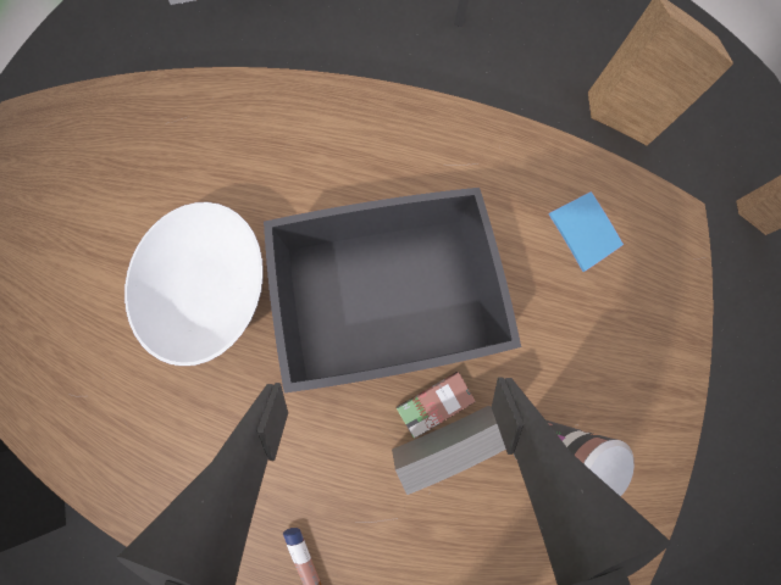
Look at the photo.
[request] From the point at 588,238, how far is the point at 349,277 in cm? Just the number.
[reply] 28.0
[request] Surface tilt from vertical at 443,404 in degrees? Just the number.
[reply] 90
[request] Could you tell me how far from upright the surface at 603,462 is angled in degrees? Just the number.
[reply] 89
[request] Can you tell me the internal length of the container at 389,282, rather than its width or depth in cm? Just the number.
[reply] 17.9
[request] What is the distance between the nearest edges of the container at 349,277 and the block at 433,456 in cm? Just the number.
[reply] 5.3
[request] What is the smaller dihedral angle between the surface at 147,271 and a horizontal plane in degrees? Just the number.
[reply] 55
